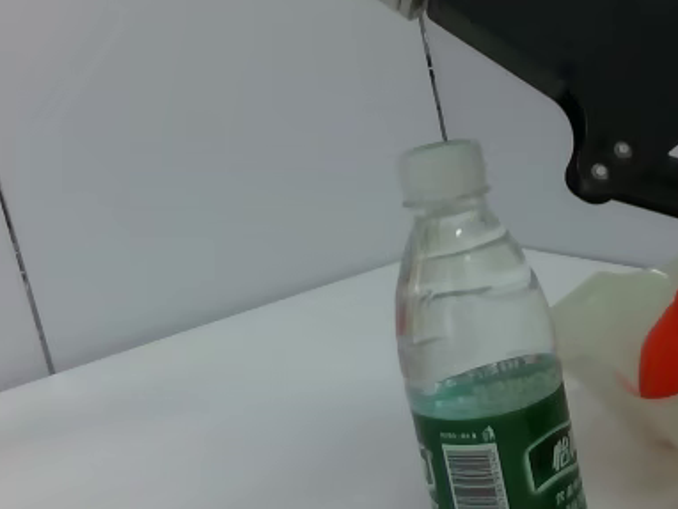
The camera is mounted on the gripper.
camera distance: the bottle at [485, 453] less than the pale fruit plate at [600, 327]? Return a boolean.
Answer:
true
Point [297, 288] is how far from the camera? Give it in cm.
Answer:
98.1
Depth to point [515, 31], please. Give it in cm.
Answer:
33.8
Calculate the distance from the pale fruit plate at [600, 327] to the bottle at [485, 453]. Give it in cm.
Answer:
21.4
Quick one: depth of point [15, 190]? Give it in cm.
Answer:
87.4
Depth of point [428, 366] from the viewer? Give it in cm.
Answer:
39.4
Distance, point [15, 190] to point [403, 130]? Give it in cm.
Answer:
35.1
Could you check which is nearer to the camera, point [403, 130] or point [196, 369]?
Answer:
point [196, 369]
